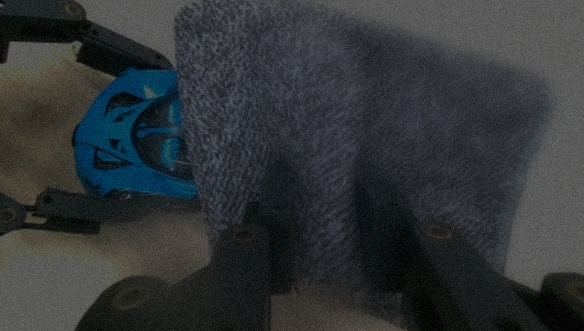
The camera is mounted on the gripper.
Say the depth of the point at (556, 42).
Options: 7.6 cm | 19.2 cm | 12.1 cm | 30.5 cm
19.2 cm
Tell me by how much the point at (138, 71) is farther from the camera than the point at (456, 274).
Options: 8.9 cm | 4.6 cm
8.9 cm
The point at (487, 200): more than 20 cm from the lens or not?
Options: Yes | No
No
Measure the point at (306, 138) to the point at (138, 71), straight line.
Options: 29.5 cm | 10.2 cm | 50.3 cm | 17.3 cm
10.2 cm
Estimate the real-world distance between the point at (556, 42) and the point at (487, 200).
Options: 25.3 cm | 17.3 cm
17.3 cm
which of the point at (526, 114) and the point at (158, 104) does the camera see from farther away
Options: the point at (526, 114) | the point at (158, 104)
the point at (158, 104)
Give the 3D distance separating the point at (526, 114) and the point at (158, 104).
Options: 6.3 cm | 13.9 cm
13.9 cm
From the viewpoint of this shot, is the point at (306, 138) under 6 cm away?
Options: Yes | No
No
